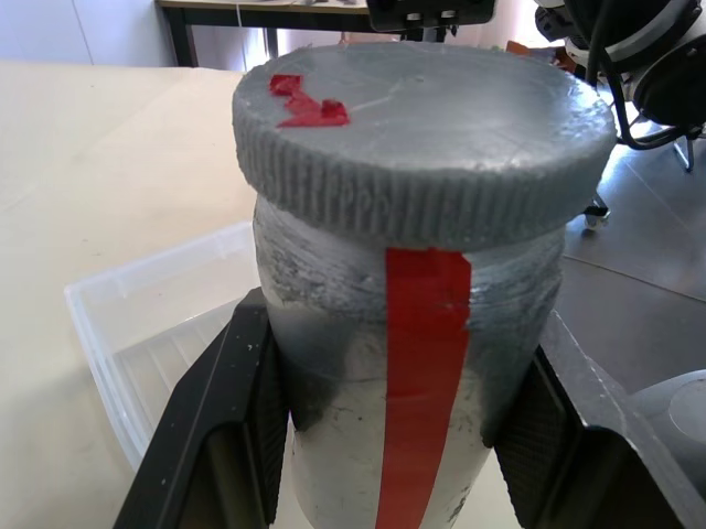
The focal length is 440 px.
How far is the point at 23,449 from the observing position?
188 millimetres

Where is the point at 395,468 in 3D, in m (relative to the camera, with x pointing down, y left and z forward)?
(0.033, -0.007, 0.070)

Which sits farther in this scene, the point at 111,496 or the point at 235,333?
the point at 111,496

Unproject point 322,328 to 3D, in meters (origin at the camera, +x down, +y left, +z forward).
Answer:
(0.008, 0.004, 0.058)

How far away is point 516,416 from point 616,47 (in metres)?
0.28

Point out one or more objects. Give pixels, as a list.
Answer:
- lid (425,121)

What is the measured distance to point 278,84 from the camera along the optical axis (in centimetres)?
6.2

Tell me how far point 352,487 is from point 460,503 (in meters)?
0.03

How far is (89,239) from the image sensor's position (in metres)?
0.30

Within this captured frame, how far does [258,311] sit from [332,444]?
2.5cm

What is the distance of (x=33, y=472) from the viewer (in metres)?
0.18

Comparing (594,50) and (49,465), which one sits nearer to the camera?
(49,465)

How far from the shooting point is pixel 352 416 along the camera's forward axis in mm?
64

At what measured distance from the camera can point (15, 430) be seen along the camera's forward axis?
195mm

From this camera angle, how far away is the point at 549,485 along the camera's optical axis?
63 mm

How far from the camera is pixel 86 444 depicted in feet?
0.62

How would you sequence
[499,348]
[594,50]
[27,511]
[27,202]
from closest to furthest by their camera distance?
1. [499,348]
2. [27,511]
3. [594,50]
4. [27,202]

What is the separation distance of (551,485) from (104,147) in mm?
478
